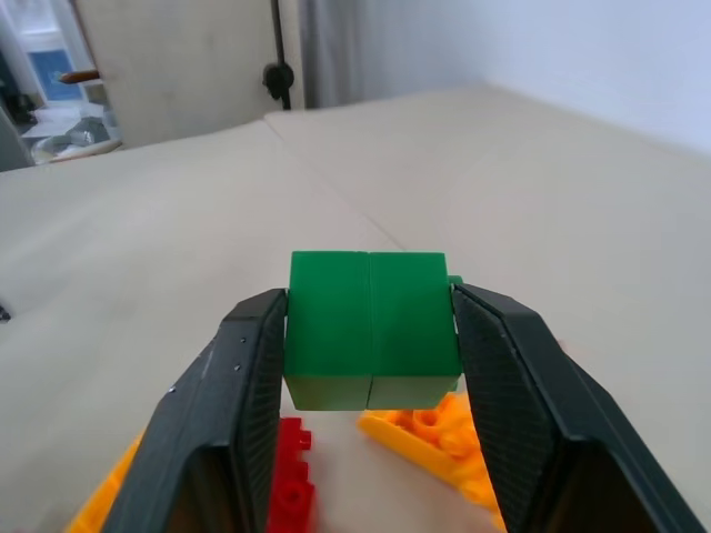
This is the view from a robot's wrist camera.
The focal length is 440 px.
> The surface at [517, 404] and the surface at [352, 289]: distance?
Roughly 4.5cm.
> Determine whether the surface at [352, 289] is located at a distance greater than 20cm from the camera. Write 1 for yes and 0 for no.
0
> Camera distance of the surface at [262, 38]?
Roughly 84.6cm.
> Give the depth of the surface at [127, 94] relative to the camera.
Roughly 82.2cm.
